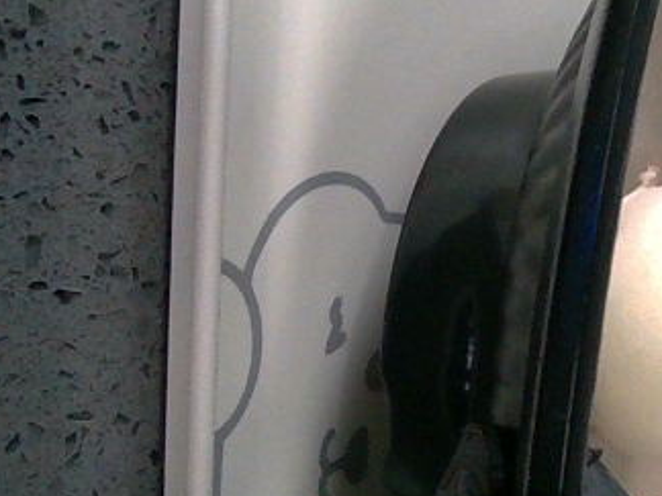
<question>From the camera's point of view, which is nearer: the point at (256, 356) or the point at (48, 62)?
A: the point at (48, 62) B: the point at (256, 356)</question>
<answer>A</answer>
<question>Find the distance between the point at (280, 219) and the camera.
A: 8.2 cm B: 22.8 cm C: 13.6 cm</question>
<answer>C</answer>
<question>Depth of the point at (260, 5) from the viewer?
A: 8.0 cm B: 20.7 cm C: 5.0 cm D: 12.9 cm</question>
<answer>D</answer>
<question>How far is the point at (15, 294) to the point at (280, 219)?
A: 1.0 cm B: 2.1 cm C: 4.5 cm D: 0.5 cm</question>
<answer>C</answer>
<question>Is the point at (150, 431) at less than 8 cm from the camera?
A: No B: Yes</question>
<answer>A</answer>
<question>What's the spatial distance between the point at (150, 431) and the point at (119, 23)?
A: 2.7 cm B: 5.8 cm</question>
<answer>B</answer>
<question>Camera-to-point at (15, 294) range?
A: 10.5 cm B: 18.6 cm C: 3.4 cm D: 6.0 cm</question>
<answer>A</answer>
